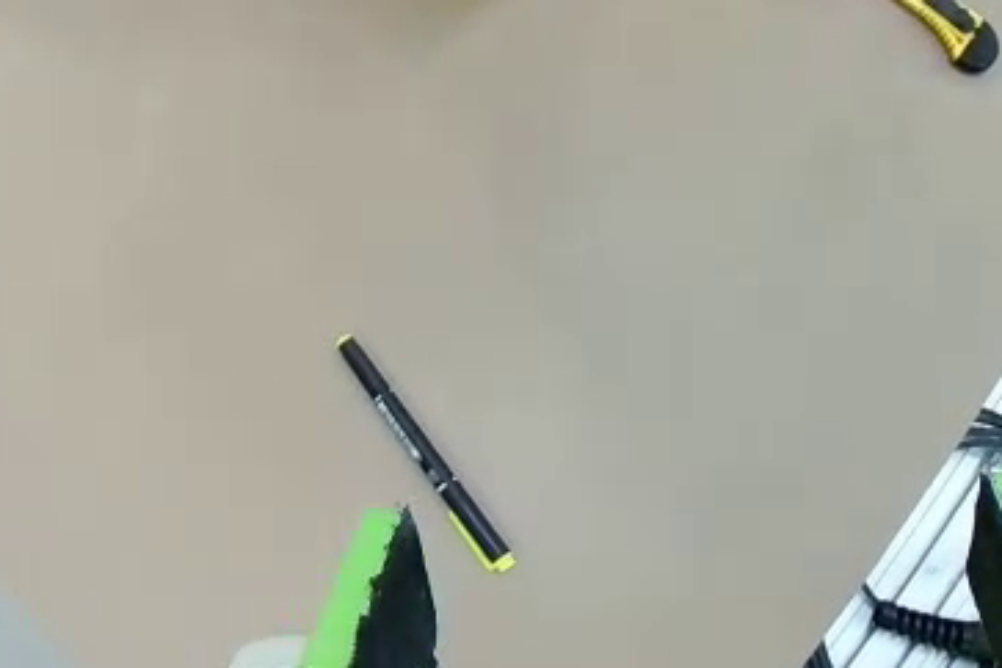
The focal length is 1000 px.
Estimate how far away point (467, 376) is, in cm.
47.2
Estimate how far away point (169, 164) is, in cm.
48.9
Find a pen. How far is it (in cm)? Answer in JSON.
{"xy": [481, 536], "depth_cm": 44.1}
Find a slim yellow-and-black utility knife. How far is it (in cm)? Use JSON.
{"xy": [967, 34], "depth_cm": 56.5}
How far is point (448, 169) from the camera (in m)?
0.507
